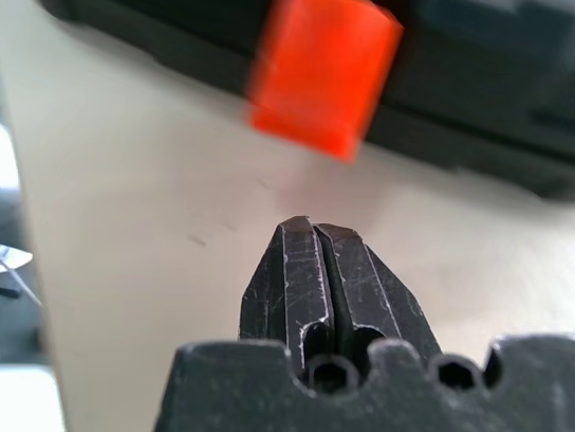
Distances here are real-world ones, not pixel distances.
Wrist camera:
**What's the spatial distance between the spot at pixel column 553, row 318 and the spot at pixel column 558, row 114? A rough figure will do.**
roughly 68 mm

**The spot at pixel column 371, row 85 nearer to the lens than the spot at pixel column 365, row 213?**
Yep

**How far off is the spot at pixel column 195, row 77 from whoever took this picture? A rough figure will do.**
Looks like 146 mm.

